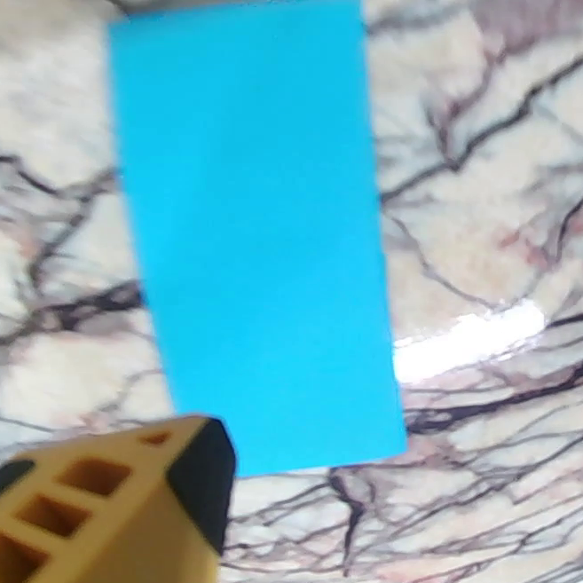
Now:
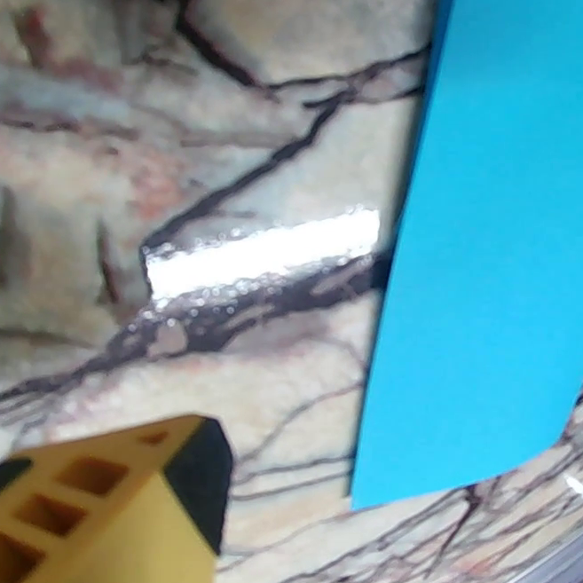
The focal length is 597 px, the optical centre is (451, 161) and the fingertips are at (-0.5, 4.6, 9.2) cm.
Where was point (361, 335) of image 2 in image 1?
[156, 332]
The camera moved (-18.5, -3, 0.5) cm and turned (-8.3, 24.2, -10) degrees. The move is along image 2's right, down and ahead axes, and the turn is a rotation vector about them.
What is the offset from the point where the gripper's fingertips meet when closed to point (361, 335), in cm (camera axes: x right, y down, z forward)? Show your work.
Match in image 1: (156, 332)
Lens distortion: too large to triangulate
Depth: about 14.4 cm
Right of the camera: about -2.3 cm
Down from the camera: about 4.4 cm
Offset = (right, down, depth) - fingertips = (-2.3, 4.4, 14.4) - (-0.5, 4.6, 9.2) = (-1.8, -0.2, 5.2) cm
If I closed now, would that point be between the fingertips? no
